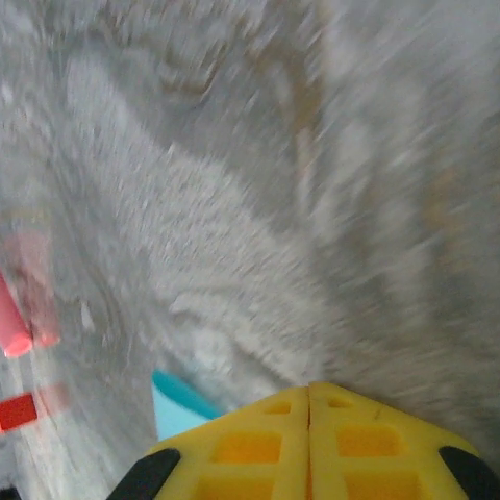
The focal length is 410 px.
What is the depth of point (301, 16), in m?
0.082
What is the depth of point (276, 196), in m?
0.096
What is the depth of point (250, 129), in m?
0.099
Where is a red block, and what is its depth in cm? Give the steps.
Position in the image: (16, 411)
Edge pixels: (9, 399), (19, 426)
Size in the image = √((19 - 9)² + (426 - 399)²) = 29 px
True size ≈ 2.9 cm
Depth = focal length × true size / size in the image = 410 × 2.9 / 29 = 41.0 cm
